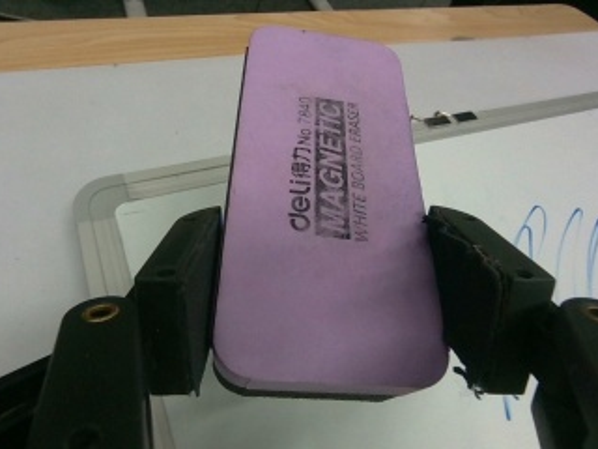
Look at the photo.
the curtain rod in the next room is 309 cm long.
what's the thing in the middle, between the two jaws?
a purple whiteboard eraser
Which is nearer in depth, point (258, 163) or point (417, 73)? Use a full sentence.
Looking at point (258, 163) and point (417, 73), what sits nearer the lens is point (258, 163).
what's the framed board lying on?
a white tabletop
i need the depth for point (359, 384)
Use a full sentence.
Point (359, 384) lies at roughly 3.2 inches from the camera.
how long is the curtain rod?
the curtain rod is 309 cm long.
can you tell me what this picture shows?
a black robot gripper is holding a purple deli magnetic whiteboard eraser above a small whiteboard with some blue marker on it.
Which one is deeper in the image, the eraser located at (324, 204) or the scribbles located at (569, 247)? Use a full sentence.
Of the scribbles located at (569, 247) and the eraser located at (324, 204), the one farther from the camera is the scribbles.
